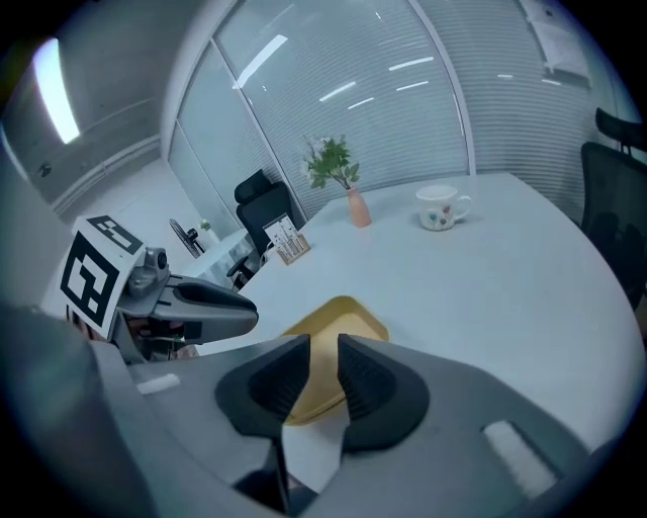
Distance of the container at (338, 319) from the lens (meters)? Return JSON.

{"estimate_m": 0.24}

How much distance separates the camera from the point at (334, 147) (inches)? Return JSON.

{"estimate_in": 15}

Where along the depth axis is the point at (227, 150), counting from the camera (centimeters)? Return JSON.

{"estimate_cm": 104}

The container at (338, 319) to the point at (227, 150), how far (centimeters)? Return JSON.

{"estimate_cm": 157}

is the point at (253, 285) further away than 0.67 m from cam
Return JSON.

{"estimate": false}

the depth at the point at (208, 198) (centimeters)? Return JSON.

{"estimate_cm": 169}

